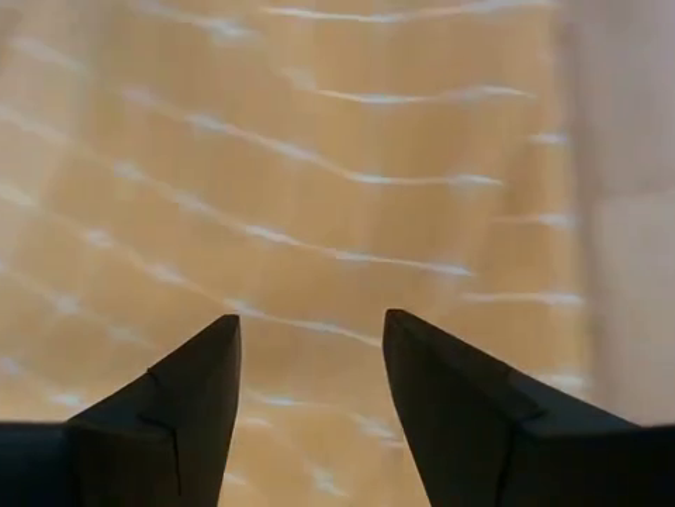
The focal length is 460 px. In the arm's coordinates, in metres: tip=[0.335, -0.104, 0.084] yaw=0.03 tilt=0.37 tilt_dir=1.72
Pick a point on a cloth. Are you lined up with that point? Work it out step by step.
Cloth: pixel (383, 183)
Spot straight below the gripper: (306, 307)
Gap right in the image ≈ 0.032 m
Gap up in the image ≈ 0.051 m
Image right, in the arm's axes = (cos(yaw), sin(yaw)) = (cos(0.03), sin(0.03)) = (1.000, 0.030)
Image up, in the arm's axes = (-sin(yaw), cos(yaw)) = (-0.030, 1.000)
Move = gap right × image right + gap up × image up = 0.032 × (1.000, 0.030) + 0.051 × (-0.030, 1.000) = (0.030, 0.052) m
New position = tip + move = (0.335, -0.104) + (0.030, 0.052) = (0.365, -0.052) m
Length of the move = √(0.030² + 0.052²) = 0.060 m
Lined up (within 0.02 m)? 0.060 ≥ 0.02, so no
